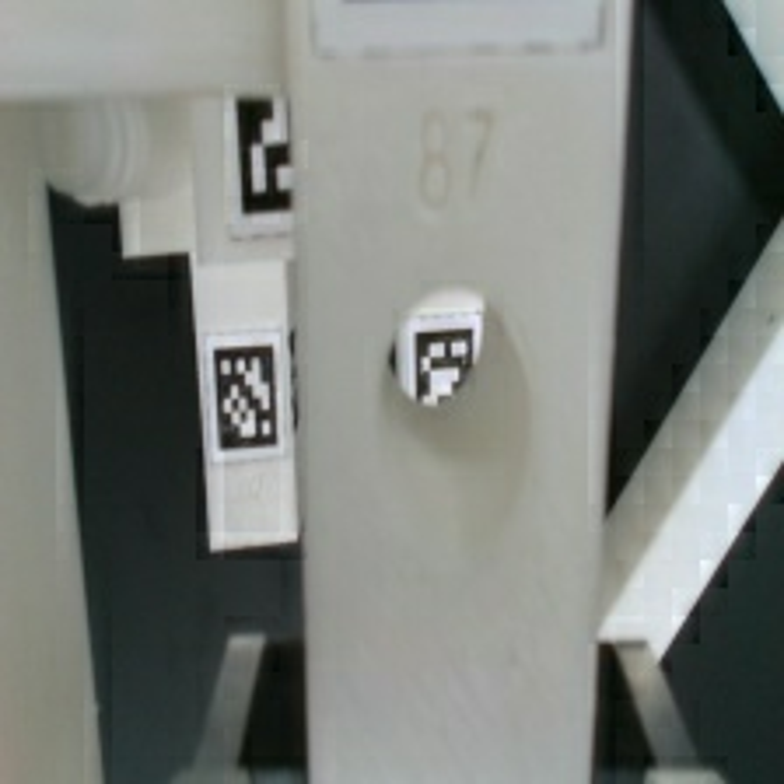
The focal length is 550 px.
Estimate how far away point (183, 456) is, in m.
0.22
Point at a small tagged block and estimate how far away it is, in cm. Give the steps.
Pixel: (246, 372)
Edge pixels: (206, 397), (283, 394)
Span in pixels = √((283 − 206)² + (397 − 394)²) = 77 px
Real span ≈ 2.6 cm
Depth = focal length × real span / span in pixels = 550 × 2.6 / 77 = 18.6 cm
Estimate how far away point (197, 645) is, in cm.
23.0
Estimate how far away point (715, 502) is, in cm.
18.8
